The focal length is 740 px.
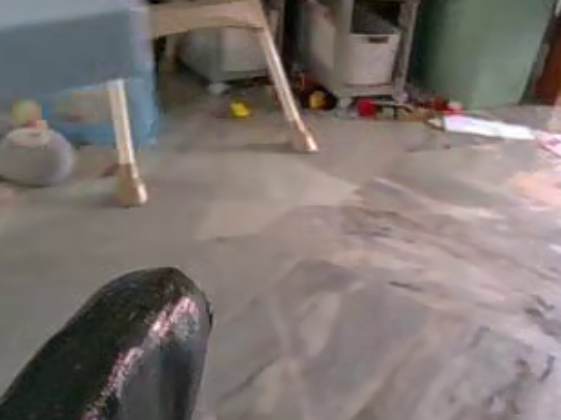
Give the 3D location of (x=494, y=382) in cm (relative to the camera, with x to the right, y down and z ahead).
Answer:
(37.6, 30.4, 124.4)

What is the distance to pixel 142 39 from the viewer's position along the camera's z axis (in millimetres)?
474

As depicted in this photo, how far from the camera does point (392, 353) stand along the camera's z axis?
4.229ft

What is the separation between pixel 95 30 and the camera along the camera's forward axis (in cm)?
44.8

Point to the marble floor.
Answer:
(381, 331)

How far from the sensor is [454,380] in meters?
1.241

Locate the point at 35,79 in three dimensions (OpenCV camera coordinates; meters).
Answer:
(-0.132, -0.070, 0.429)

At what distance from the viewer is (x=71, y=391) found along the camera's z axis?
0.069 metres

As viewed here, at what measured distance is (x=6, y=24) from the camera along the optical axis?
0.416 metres

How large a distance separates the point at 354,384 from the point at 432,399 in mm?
134

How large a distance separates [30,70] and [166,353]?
37.2 centimetres

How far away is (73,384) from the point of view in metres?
0.071

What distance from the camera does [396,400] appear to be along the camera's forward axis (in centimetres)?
118.6

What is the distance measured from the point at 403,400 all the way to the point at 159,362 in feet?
3.823
